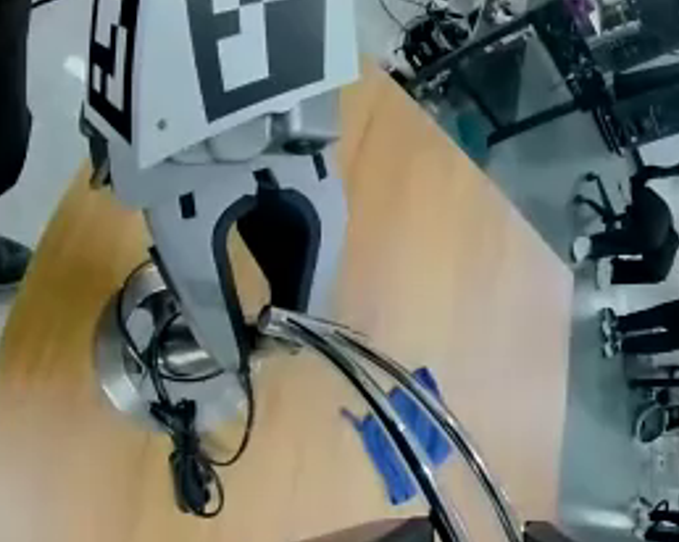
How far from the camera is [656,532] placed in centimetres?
210.4

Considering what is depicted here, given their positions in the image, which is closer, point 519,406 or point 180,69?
point 180,69

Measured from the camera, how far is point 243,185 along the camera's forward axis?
7.41 inches

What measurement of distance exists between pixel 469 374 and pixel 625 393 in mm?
2867

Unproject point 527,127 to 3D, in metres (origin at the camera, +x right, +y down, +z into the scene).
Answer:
(0.817, -0.691, 1.664)

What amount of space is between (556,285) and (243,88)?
37.09 inches

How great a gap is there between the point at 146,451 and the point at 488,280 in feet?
1.980

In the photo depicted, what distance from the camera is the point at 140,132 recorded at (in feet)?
0.412

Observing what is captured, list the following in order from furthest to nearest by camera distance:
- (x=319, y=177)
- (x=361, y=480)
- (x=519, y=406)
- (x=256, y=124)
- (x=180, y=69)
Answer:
1. (x=519, y=406)
2. (x=361, y=480)
3. (x=319, y=177)
4. (x=256, y=124)
5. (x=180, y=69)

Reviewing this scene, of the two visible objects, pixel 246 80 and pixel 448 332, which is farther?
pixel 448 332

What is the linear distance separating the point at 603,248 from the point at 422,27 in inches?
72.87

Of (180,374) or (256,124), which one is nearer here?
(256,124)

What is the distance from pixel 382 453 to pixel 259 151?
1.416 feet

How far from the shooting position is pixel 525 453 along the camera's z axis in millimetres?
690

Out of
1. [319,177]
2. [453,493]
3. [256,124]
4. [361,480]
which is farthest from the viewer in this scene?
[453,493]

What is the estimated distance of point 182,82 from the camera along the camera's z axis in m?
0.125

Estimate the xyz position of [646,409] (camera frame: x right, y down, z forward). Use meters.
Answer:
(2.468, 1.117, 2.464)

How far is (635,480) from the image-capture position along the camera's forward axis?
2.411 meters

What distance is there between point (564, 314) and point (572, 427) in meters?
1.541

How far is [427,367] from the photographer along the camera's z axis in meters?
0.582

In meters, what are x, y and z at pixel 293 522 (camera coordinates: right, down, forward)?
(-0.068, 0.278, 0.413)

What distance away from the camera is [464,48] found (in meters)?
1.470

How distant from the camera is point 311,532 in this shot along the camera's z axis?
419mm
